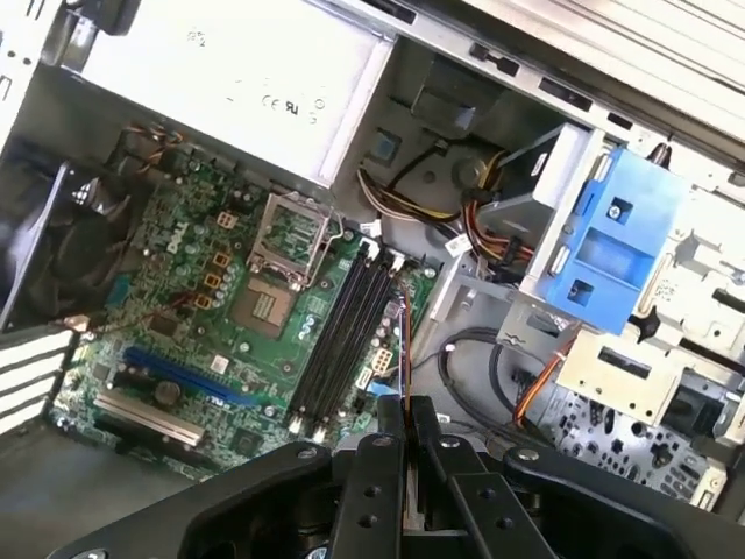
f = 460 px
[request] How long is the pale blue bracket at (611, 234) physically in inches? Number only.
[reply] 3.2
[request] Set the gripper width for the pale blue bracket at (611, 234): how wide is it in inches? Number only.
[reply] 1.8
[request] The pale blue bracket at (611, 234) is how far from the camera in inches? Number only.
[reply] 8.6
